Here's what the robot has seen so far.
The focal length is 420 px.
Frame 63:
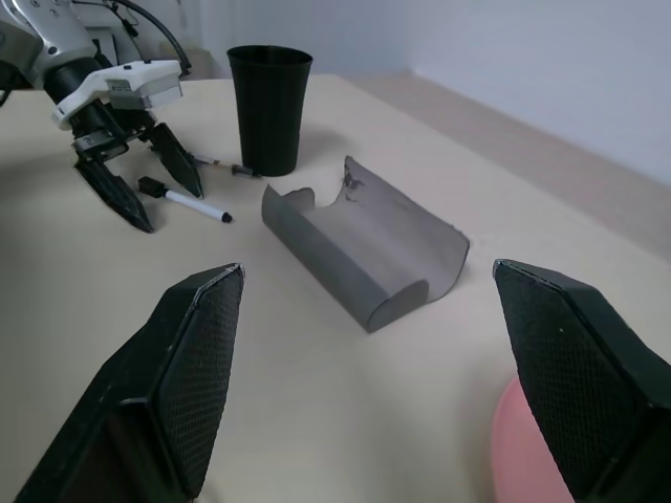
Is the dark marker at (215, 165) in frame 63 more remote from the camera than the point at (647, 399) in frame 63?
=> Yes
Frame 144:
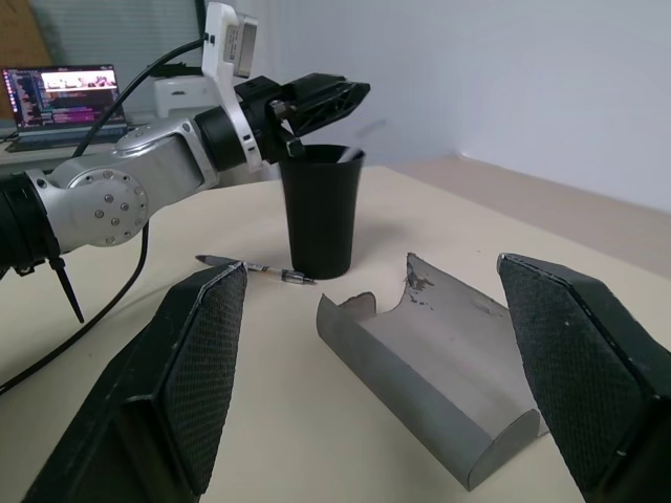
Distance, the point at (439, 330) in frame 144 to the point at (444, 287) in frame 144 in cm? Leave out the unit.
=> 3.4
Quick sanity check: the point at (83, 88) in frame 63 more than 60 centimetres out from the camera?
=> No
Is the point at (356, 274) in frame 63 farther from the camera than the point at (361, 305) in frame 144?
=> No
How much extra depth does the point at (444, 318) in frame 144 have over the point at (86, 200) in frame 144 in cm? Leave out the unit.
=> 6.1
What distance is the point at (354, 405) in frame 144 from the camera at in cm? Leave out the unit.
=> 26.0
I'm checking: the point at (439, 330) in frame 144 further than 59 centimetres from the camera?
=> No
